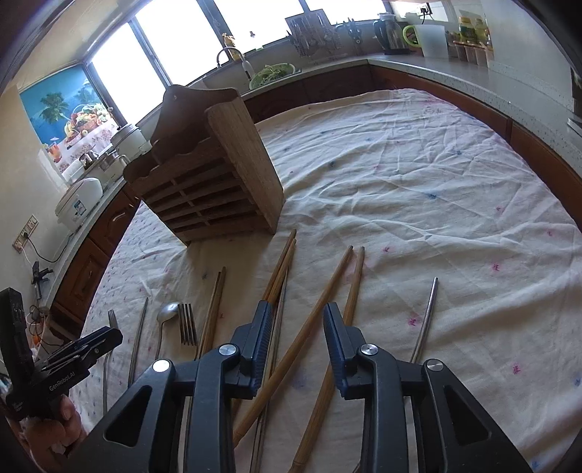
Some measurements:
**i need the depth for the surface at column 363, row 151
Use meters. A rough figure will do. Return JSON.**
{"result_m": 0.27}

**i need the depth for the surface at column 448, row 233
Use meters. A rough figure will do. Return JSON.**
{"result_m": 0.16}

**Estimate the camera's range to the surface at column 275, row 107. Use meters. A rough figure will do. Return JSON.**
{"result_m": 1.01}

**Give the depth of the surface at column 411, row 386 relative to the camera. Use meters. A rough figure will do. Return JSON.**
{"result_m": 0.06}

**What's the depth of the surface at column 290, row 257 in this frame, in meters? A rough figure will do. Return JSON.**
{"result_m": 0.20}

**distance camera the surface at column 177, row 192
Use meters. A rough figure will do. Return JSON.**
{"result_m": 0.21}

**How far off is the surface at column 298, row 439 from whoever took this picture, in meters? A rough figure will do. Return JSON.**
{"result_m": 0.10}

